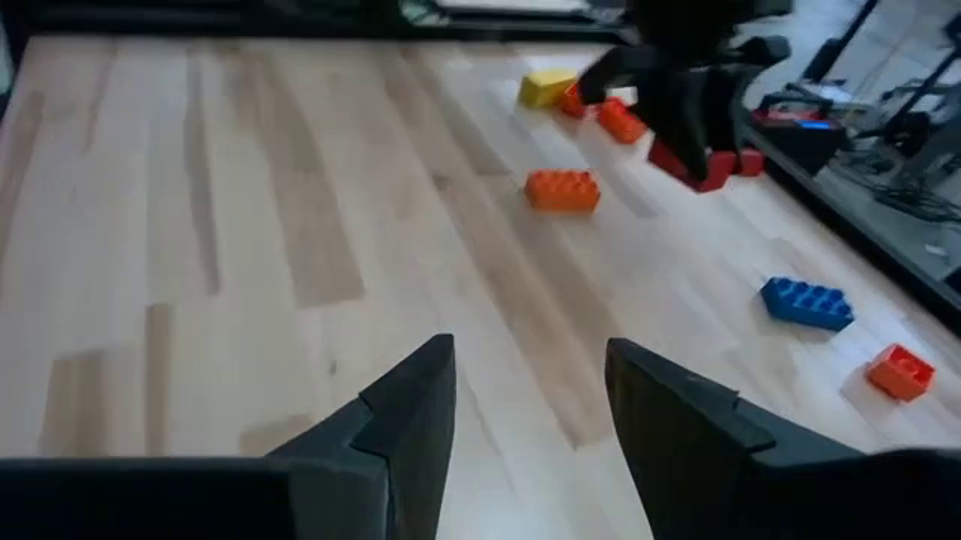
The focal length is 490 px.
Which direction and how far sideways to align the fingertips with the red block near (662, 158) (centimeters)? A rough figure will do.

13 right

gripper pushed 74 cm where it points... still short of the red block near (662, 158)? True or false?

False.

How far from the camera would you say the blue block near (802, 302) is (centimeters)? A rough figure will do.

40

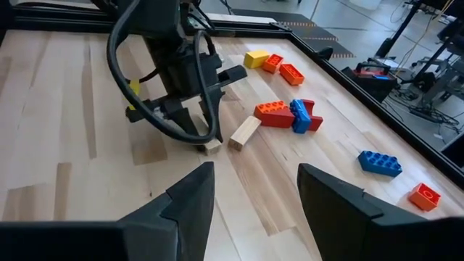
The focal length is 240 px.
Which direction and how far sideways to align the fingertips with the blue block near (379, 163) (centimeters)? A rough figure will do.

24 right

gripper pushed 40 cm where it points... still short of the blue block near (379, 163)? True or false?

False.

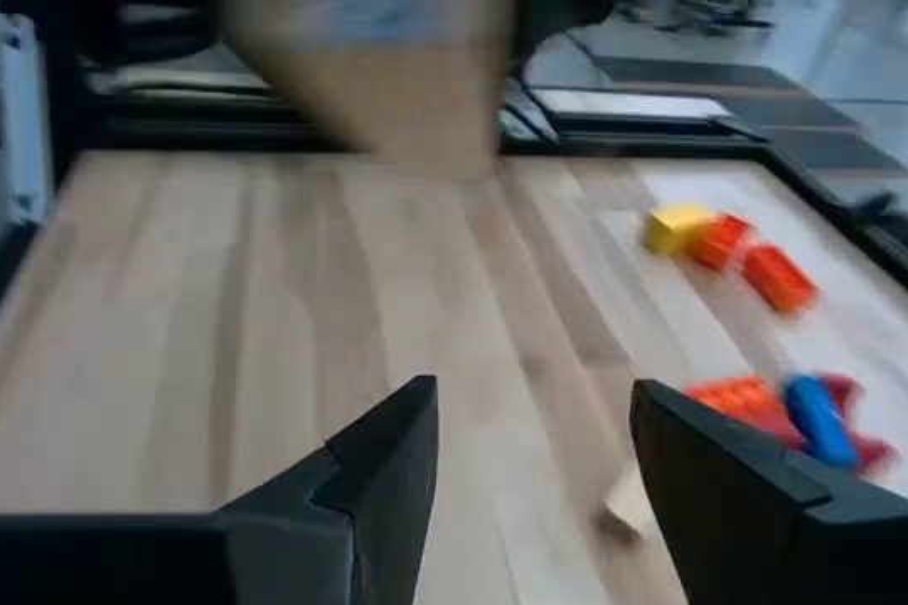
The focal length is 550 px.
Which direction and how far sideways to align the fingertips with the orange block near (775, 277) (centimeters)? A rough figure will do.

23 right

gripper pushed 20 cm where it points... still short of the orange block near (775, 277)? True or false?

True.

